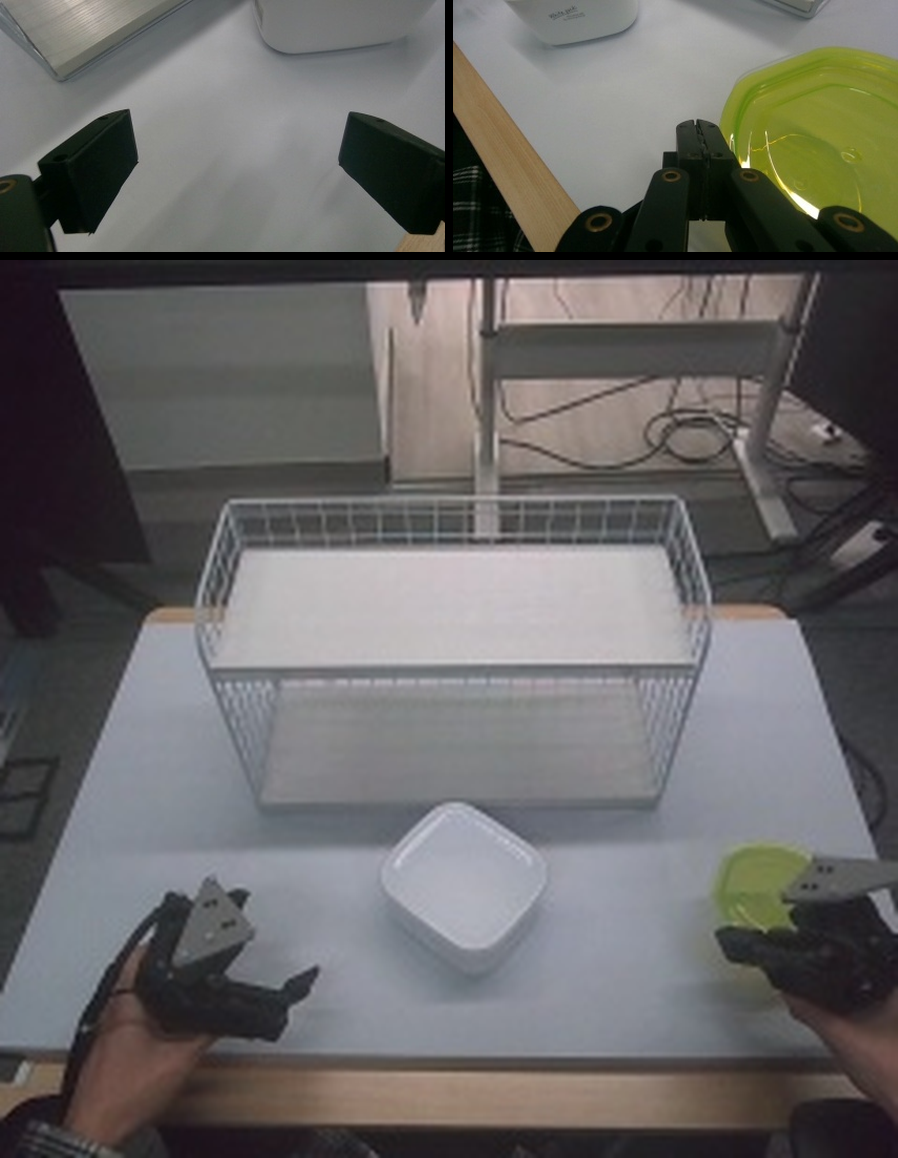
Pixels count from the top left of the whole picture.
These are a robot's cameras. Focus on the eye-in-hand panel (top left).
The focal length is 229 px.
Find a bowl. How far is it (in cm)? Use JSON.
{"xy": [334, 26], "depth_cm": 15.6}
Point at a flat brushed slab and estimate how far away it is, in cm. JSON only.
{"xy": [79, 31], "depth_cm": 19.6}
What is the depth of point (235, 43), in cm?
19.3
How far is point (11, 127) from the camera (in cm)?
17.0
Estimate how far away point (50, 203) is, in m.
0.06
